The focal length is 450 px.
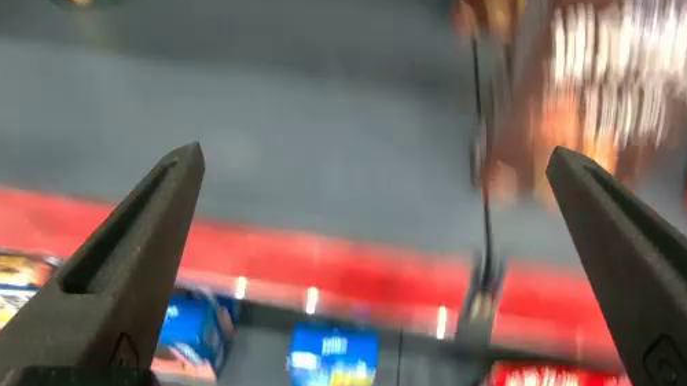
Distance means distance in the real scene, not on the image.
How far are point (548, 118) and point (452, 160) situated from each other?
0.252ft

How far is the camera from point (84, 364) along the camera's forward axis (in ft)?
0.216

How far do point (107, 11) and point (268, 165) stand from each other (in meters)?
0.243

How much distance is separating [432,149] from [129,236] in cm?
24.0

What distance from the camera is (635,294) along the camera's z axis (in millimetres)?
87

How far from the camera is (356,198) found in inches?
10.83

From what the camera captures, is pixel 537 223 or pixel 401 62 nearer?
pixel 537 223

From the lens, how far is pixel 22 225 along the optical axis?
0.278 m

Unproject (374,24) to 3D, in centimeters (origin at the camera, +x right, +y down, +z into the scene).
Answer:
(2.8, -15.2, 39.8)

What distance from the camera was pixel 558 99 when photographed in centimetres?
22.2

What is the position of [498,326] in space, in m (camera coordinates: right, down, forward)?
(0.090, 0.078, 0.265)

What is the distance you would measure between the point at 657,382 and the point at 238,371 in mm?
585

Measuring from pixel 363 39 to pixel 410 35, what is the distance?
0.042 metres

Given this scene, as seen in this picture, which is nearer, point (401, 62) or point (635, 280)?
point (635, 280)

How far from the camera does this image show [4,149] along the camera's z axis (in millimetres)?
291

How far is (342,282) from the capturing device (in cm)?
26.7

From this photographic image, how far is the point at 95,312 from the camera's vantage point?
72 millimetres

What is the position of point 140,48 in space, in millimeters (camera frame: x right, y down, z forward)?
(-166, -119, 364)

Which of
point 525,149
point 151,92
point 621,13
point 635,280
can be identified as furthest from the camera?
point 151,92

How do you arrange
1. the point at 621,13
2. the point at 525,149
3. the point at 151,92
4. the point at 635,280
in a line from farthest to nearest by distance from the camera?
the point at 151,92, the point at 525,149, the point at 621,13, the point at 635,280

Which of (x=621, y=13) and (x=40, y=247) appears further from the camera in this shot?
(x=40, y=247)

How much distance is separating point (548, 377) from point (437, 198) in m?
0.336

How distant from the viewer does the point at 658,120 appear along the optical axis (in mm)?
222
